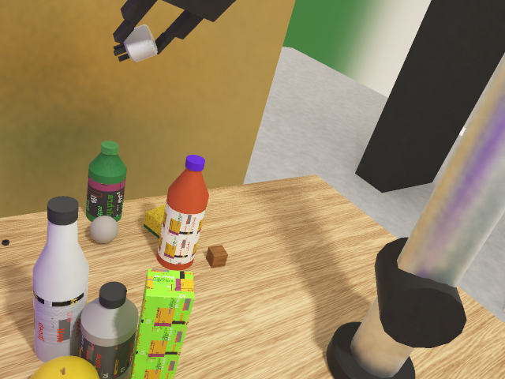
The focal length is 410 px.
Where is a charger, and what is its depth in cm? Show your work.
Pixel: (137, 45)
Endpoints: (113, 53), (153, 38)
Size in the image = √((153 − 113)² + (53 − 38)²) = 43 px
True size ≈ 4.9 cm
Distance = focal length × true size ÷ size in the image = 410 × 4.9 ÷ 43 = 46.7 cm
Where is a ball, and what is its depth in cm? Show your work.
Pixel: (103, 229)
Endpoints: (89, 229), (117, 229)
Size in the image = 117 − 89 = 28 px
True size ≈ 4.7 cm
Distance = focal length × true size ÷ size in the image = 410 × 4.7 ÷ 28 = 68.8 cm
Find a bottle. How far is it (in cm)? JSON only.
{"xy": [59, 283], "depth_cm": 45.1}
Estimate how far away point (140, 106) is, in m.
1.096
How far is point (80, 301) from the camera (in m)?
0.484
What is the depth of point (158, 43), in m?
0.481
